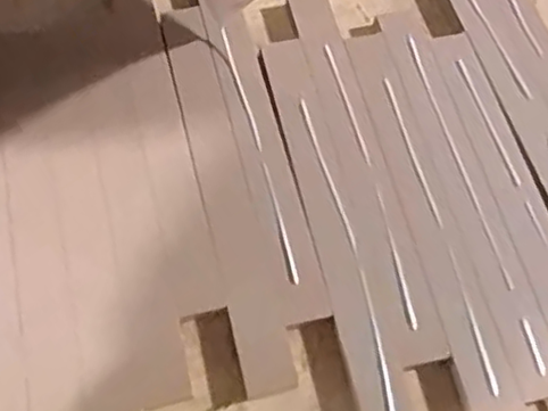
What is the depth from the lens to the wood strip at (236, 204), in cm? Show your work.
Opposite edges: (191, 8), (278, 393)
Real size parallel to the image plane: about 17.2 cm
Apparent size = sqrt((278 - 191)^2 + (393 - 8)^2) = 395 px
Focal length: about 720 px
Depth = focal length * real size / apparent size = 720 * 17.2 / 395 = 31.4 cm
